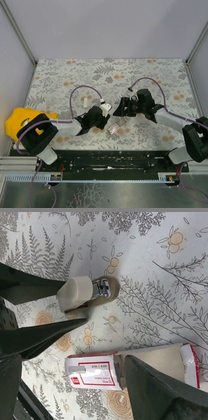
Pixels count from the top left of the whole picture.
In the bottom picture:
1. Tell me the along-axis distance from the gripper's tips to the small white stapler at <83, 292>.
Still 7.5 centimetres.
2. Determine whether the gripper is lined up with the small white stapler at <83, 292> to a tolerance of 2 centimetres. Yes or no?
Yes.
